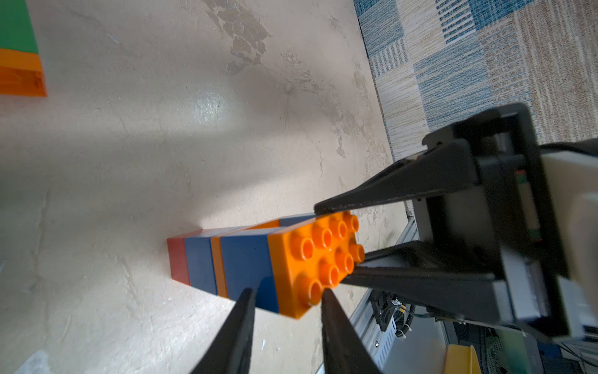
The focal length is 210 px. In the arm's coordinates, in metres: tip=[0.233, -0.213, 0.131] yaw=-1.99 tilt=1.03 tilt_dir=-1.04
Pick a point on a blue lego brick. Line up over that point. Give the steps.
Blue lego brick: at (246, 252)
Spot straight below the gripper: (289, 299)
Gap right in the picture ~ -0.015 m
Gap up in the picture ~ 0.019 m
Picture right, in the arm's axes = (cos(yaw), sin(yaw)) = (cos(-1.99), sin(-1.99)) = (-0.407, -0.913)
Picture up, in the arm's axes = (-sin(yaw), cos(yaw)) = (0.913, -0.407)
Move = gap right * picture right + gap up * picture up = -0.015 * (-0.407, -0.913) + 0.019 * (0.913, -0.407) = (0.023, 0.006) m
New position = tip + move = (0.233, -0.213) + (0.023, 0.006) = (0.256, -0.207) m
Distance to move = sqrt(0.023**2 + 0.006**2) = 0.024 m
Lined up already (within 0.02 m)? 0.024 >= 0.02, so no
